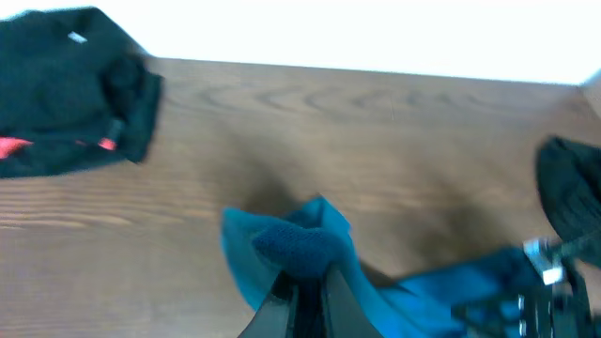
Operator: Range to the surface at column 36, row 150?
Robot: roughly 40.8 centimetres
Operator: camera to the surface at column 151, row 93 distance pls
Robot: roughly 52.6 centimetres
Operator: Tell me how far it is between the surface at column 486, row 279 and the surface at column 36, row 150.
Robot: roughly 69.4 centimetres
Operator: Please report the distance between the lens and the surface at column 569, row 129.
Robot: roughly 74.9 centimetres
